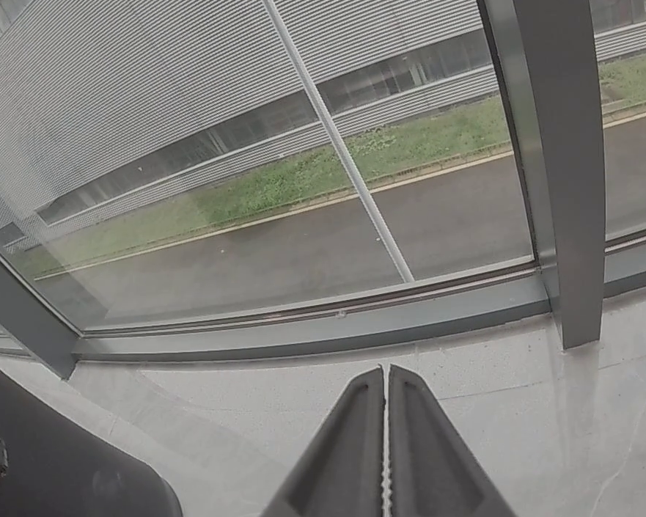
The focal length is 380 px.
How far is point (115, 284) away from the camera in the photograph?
95.3 cm

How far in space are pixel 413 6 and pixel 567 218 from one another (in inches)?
11.97

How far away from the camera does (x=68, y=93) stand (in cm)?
55.2

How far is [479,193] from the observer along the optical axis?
1.810 ft

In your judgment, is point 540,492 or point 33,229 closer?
point 540,492

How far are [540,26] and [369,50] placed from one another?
24.2cm

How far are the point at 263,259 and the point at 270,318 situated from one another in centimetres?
17.1

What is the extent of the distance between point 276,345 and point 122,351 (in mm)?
528

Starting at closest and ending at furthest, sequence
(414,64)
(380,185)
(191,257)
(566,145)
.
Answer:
1. (566,145)
2. (414,64)
3. (380,185)
4. (191,257)

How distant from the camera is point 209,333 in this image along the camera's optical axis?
93.6 centimetres

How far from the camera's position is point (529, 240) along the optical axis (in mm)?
600

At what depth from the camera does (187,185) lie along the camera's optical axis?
651 mm

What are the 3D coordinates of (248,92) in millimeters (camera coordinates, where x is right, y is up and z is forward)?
(-109, 227, 499)

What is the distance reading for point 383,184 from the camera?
1.882 ft

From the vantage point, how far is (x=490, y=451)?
0.529 meters

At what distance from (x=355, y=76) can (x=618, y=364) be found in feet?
1.933

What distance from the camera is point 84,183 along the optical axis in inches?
27.70

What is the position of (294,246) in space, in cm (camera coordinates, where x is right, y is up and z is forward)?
(-5.3, 2.2, 71.2)

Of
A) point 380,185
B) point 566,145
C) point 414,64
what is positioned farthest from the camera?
point 380,185

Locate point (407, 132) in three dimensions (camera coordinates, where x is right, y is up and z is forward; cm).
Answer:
(11.7, 17.3, 49.9)

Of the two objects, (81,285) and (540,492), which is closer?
(540,492)

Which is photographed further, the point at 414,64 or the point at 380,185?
the point at 380,185

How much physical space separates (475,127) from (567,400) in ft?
1.437
